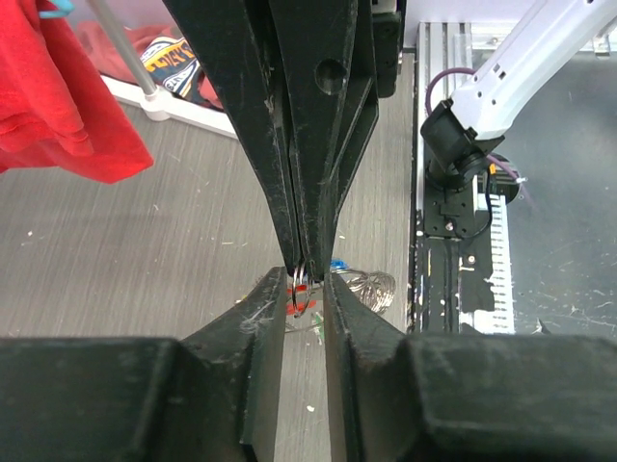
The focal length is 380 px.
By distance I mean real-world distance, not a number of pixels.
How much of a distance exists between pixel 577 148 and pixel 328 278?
0.608m

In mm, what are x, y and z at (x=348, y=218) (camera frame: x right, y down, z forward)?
(59, -22, 561)

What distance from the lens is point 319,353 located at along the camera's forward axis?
0.498 m

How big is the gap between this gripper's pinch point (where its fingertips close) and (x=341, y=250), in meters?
0.398

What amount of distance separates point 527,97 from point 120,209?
0.578 m

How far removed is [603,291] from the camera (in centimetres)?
49.0

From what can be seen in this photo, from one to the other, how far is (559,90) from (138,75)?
0.669 metres

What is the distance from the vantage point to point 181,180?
1.994ft

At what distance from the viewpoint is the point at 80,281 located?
1.844 ft

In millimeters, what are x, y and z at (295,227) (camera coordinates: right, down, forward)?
(-5, -2, 136)

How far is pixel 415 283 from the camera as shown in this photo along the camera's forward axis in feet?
1.705

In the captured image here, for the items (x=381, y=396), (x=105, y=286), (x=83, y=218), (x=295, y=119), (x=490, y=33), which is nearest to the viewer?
(x=381, y=396)

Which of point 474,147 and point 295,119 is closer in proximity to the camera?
point 295,119

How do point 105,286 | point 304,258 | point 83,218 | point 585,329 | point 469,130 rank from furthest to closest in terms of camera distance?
point 83,218 → point 105,286 → point 585,329 → point 469,130 → point 304,258

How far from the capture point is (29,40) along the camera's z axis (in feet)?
0.876

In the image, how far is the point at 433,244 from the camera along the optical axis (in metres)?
0.534

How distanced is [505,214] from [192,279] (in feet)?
1.516

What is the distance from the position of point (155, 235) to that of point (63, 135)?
9.80 inches

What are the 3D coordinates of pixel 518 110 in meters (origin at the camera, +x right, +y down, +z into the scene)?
(0.223, -0.131, 0.398)

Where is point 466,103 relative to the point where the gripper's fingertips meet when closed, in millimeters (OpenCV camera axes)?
(178, -161, 268)

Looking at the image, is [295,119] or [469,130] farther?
[469,130]

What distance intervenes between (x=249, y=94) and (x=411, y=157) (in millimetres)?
517

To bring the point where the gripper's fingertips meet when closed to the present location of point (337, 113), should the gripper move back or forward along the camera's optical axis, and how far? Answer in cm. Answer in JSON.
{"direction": "back", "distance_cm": 4.1}

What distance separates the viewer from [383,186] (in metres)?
0.574

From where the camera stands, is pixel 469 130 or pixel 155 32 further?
pixel 155 32

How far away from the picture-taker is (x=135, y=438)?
0.099 feet

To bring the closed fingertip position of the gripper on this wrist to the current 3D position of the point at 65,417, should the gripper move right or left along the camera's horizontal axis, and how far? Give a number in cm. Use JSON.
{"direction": "left", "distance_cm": 1.8}
